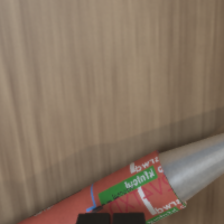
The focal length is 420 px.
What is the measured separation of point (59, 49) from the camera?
11.3cm

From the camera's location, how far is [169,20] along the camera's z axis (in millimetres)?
110

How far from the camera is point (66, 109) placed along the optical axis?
119 millimetres

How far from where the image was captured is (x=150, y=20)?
0.11 m
